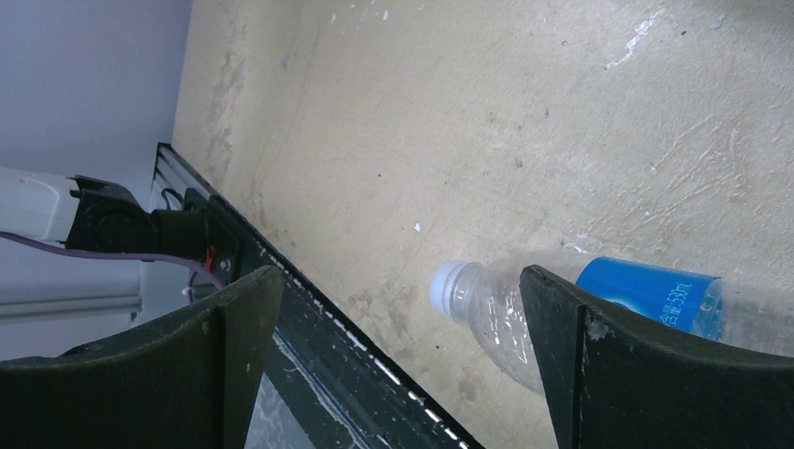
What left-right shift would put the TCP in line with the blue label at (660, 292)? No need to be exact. right: 9 centimetres
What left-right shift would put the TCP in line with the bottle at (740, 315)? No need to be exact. right: 13 centimetres
